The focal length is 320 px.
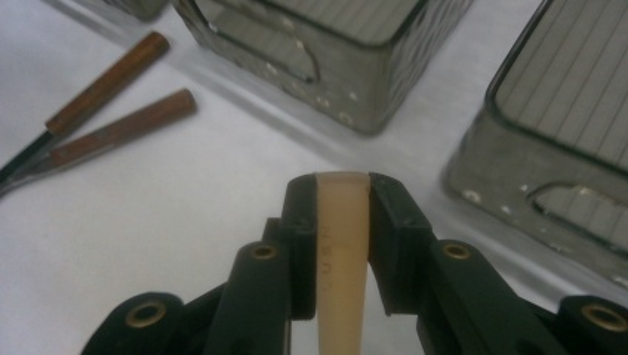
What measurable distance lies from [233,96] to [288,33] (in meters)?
0.082

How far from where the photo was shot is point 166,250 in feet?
0.596

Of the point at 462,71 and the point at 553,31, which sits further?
the point at 462,71

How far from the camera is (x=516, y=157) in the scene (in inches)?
4.35

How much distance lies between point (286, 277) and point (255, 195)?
0.412 feet

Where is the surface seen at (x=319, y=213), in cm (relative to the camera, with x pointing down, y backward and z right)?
(1.0, -9.1, 0.2)

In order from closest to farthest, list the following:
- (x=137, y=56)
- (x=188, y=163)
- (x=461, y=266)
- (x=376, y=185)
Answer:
(x=461, y=266) → (x=376, y=185) → (x=188, y=163) → (x=137, y=56)

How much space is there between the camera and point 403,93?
0.179 metres

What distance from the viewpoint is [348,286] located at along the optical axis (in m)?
0.088

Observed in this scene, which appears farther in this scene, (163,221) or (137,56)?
(137,56)

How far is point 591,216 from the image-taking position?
4.84 inches

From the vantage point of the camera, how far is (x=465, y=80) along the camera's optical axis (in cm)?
19.0

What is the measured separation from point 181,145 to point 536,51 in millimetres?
186

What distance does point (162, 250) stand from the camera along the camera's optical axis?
182 mm

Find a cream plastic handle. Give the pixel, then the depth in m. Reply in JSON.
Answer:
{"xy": [341, 244], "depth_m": 0.090}

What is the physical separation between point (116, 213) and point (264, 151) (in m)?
0.097

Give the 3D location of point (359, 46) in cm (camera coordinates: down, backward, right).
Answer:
(-4.9, -11.8, 1.7)

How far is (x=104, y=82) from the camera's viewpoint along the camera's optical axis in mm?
214
